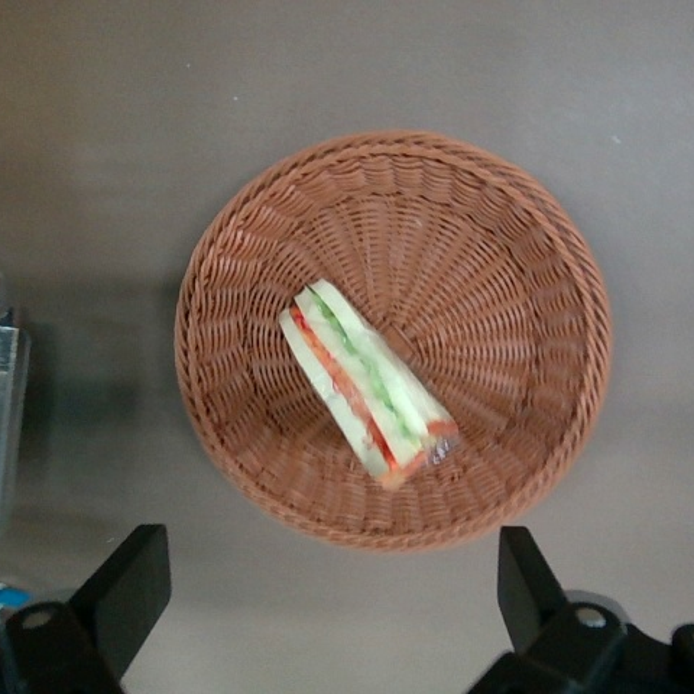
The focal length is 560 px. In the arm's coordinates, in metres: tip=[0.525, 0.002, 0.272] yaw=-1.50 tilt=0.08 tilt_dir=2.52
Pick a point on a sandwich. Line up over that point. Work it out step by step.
Sandwich: pixel (366, 382)
Going straight down, the gripper lands at: (372, 371)
Gap right in the picture: about -0.003 m
Gap up in the picture: about -0.006 m
Picture right, in the arm's axes = (cos(yaw), sin(yaw)) = (cos(-1.50), sin(-1.50)) = (0.071, -0.997)
Picture up, in the arm's axes = (-sin(yaw), cos(yaw)) = (0.997, 0.071)
Move = gap right * picture right + gap up * picture up = -0.003 * (0.071, -0.997) + (-0.006) * (0.997, 0.071) = (-0.006, 0.003) m
New position = tip + move = (0.525, 0.002) + (-0.006, 0.003) = (0.519, 0.005) m
Length of the move = sqrt((-0.006)^2 + 0.003^2) = 0.007 m
Lined up already (within 0.02 m)? 0.007 < 0.02, so yes
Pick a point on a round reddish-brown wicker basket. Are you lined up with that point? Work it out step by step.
Round reddish-brown wicker basket: pixel (521, 289)
Going straight down, the gripper lands at: (372, 371)
Gap right in the picture: about 0.104 m
Gap up in the picture: about 0.041 m
Picture right, in the arm's axes = (cos(yaw), sin(yaw)) = (cos(-1.50), sin(-1.50)) = (0.071, -0.997)
Picture up, in the arm's axes = (-sin(yaw), cos(yaw)) = (0.997, 0.071)
Move = gap right * picture right + gap up * picture up = 0.104 * (0.071, -0.997) + 0.041 * (0.997, 0.071) = (0.048, -0.101) m
New position = tip + move = (0.525, 0.002) + (0.048, -0.101) = (0.573, -0.099) m
Length of the move = sqrt(0.048^2 + (-0.101)^2) = 0.112 m
Lined up (within 0.02 m)? 0.112 >= 0.02, so no
